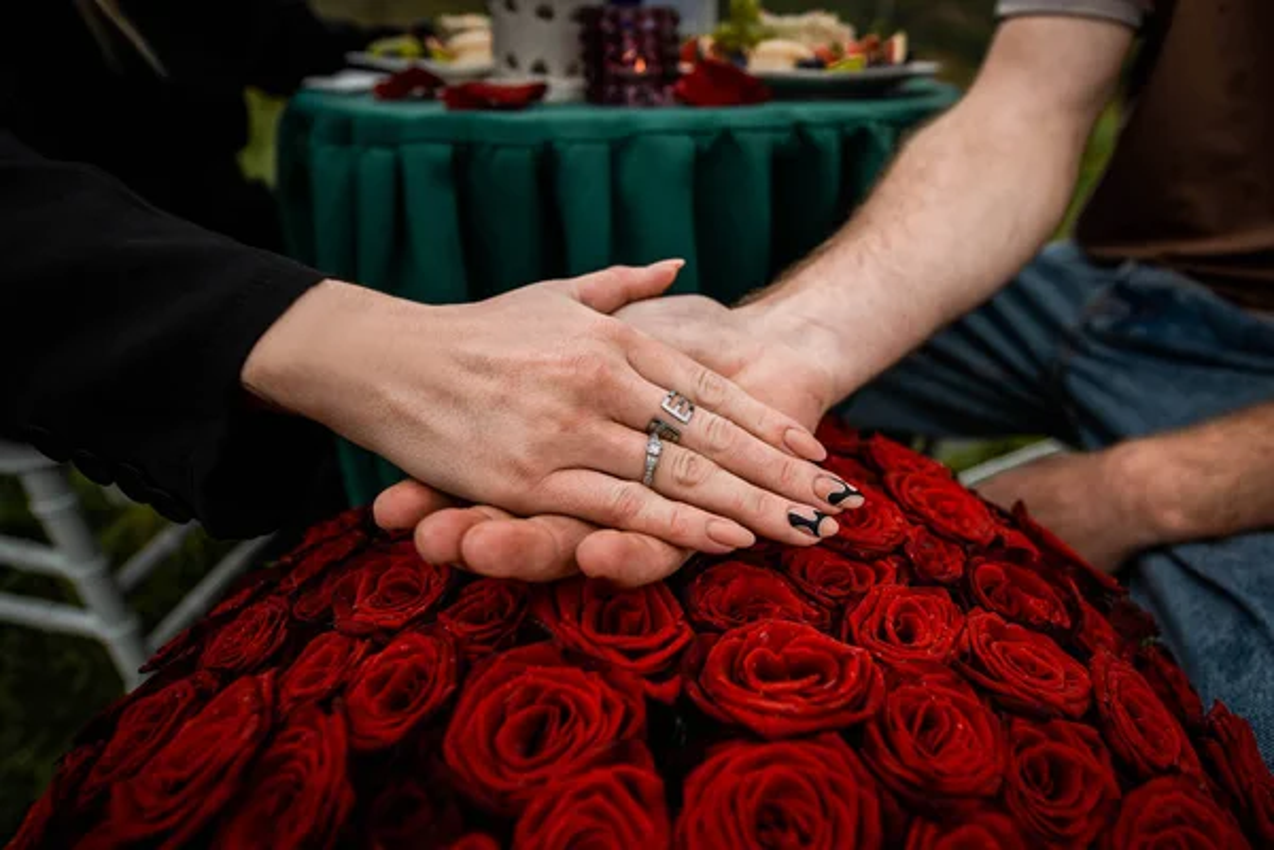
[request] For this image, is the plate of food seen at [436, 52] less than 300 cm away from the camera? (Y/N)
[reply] Y
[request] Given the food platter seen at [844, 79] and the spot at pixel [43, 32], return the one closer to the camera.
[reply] spot at pixel [43, 32]
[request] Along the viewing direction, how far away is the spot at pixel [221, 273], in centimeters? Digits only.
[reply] 63.2
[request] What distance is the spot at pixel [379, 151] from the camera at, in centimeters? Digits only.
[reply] 98.0
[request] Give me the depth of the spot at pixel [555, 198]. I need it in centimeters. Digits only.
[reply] 99.1
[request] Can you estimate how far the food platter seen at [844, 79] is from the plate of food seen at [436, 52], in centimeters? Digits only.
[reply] 62.3
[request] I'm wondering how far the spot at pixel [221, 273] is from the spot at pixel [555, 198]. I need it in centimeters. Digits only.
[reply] 43.7
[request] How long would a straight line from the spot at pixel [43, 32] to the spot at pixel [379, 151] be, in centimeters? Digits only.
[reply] 36.2
